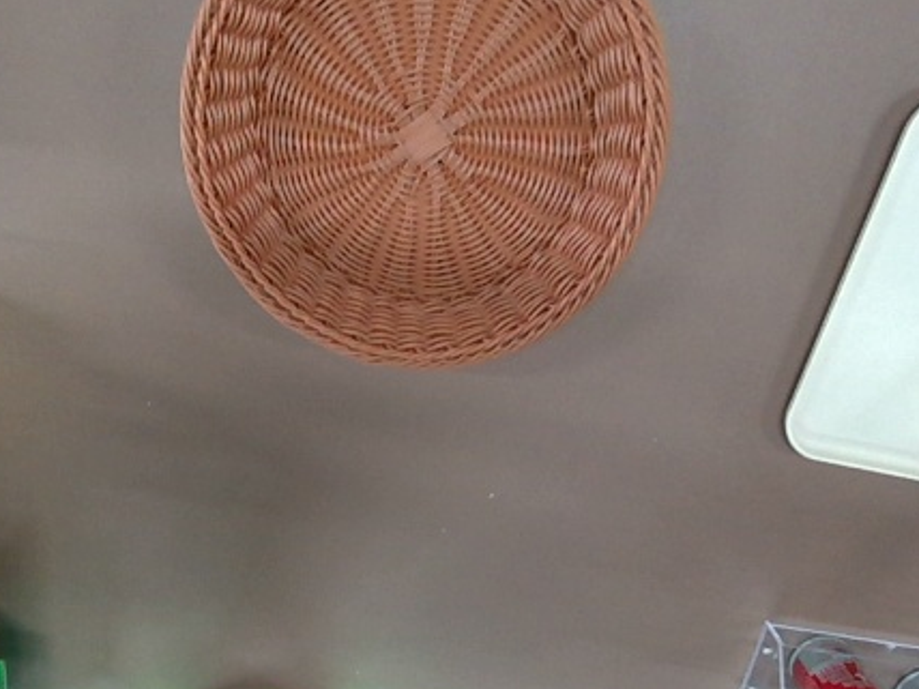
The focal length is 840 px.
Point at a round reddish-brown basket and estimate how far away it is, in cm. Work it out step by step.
Location: (428, 99)
Edge pixels: (183, 142), (664, 142)
Size in pixels = 664 - 183 = 481 px
Actual size ≈ 29.0 cm
Depth = focal length · actual size / size in pixels = 840 · 29.0 / 481 = 50.6 cm
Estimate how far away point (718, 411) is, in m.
0.624
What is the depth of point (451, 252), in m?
0.571
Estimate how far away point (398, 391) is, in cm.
62.7
